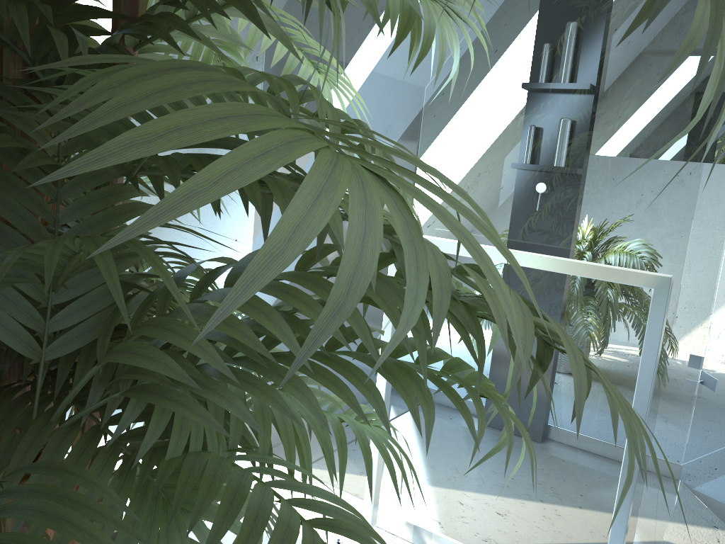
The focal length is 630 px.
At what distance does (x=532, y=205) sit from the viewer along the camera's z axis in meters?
1.47

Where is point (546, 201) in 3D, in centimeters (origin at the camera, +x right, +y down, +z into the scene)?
(43, -16, 145)

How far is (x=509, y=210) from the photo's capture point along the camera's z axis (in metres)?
1.50

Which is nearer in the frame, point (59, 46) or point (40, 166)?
point (59, 46)

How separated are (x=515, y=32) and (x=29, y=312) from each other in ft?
4.31

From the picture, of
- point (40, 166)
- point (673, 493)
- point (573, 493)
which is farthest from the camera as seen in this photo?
point (673, 493)

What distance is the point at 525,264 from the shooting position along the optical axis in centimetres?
136

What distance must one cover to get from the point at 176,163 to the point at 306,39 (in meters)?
0.46

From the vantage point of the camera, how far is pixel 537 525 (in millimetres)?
1531

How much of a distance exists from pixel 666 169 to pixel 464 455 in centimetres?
84

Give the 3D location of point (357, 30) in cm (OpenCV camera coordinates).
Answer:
(-1, -65, 169)

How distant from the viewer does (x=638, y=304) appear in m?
1.36

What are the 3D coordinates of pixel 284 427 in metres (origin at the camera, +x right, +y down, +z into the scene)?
(-0.06, 0.12, 0.50)

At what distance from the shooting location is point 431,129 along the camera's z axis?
1597 mm

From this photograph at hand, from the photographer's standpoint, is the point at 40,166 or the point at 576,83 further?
the point at 576,83

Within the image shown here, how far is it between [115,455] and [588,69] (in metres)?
1.28

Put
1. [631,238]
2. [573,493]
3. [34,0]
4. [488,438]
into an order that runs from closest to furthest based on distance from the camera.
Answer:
[34,0], [631,238], [573,493], [488,438]

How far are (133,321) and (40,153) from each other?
0.13 meters

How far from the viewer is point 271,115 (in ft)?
0.65

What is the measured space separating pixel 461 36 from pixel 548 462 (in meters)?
1.05

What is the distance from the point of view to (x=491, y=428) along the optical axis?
1578 millimetres

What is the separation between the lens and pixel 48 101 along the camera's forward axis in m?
0.48

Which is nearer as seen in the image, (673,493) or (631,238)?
(631,238)
